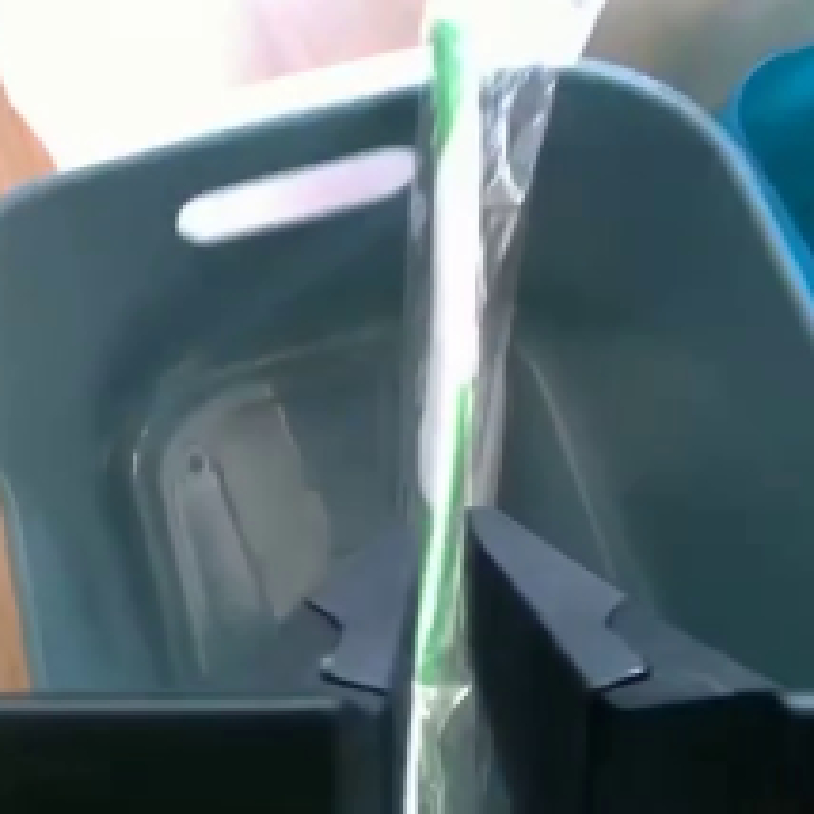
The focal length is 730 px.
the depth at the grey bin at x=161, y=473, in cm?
Depth: 18.0 centimetres.
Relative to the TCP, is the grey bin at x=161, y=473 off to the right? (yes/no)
No
